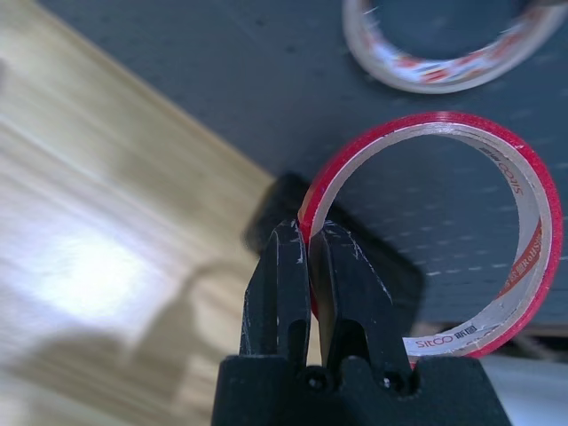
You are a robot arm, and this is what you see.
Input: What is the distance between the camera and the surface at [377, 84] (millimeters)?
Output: 226 millimeters.
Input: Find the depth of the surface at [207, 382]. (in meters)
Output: 0.282 meters.
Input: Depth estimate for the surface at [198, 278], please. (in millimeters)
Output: 301 millimeters.
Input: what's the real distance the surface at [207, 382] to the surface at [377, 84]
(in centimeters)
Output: 25.7 centimeters.
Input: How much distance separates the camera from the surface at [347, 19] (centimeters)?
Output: 17.5 centimeters.
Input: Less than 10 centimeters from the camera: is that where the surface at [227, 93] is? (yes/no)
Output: No.
